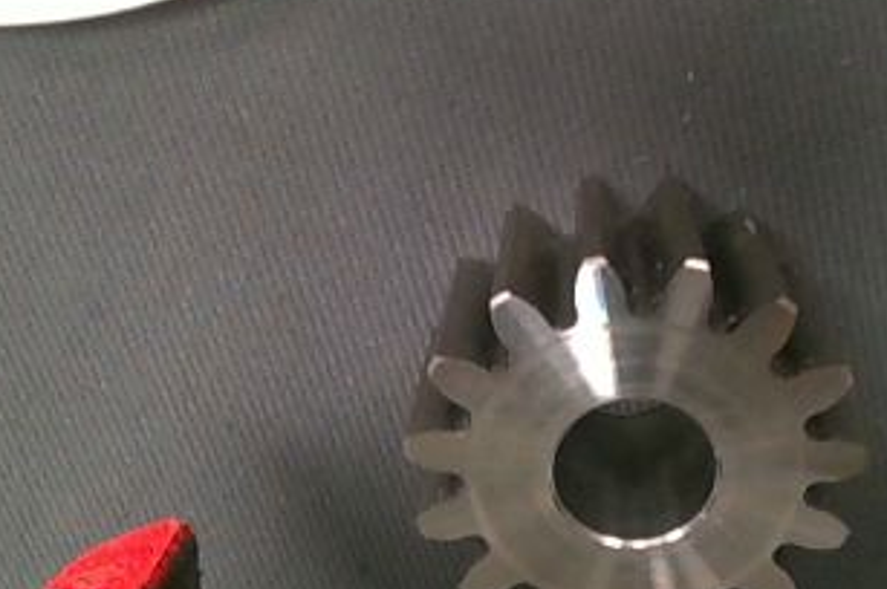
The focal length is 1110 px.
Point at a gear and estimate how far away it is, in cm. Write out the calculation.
Location: (616, 408)
Endpoints: (435, 538), (796, 319)
Size in the image = √((796 - 435)² + (538 - 319)²) = 422 px
Actual size ≈ 4.1 cm
Distance = focal length · actual size / size in the image = 1110 · 4.1 / 422 = 10.8 cm
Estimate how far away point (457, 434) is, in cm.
10.2
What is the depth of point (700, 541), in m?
0.106
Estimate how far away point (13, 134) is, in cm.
11.8
